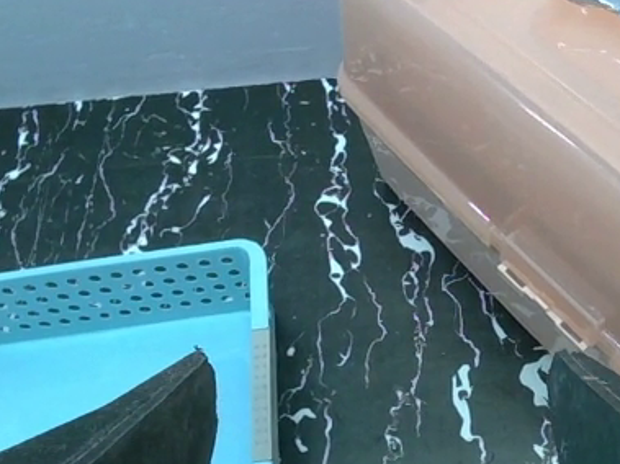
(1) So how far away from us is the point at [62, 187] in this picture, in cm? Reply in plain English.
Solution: The camera sees the point at [62, 187] at a depth of 62.9 centimetres.
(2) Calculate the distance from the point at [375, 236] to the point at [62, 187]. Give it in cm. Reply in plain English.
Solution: The vector from the point at [375, 236] to the point at [62, 187] has a length of 27.5 centimetres.
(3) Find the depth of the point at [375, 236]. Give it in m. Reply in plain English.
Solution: The point at [375, 236] lies at roughly 0.540 metres from the camera.
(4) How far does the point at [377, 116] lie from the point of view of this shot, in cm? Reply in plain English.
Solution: Measured from the camera, the point at [377, 116] is 44.7 centimetres away.
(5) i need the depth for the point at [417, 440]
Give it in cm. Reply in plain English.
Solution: Along the camera's viewing axis, the point at [417, 440] is 45.0 centimetres out.
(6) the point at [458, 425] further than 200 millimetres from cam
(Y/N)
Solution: Y
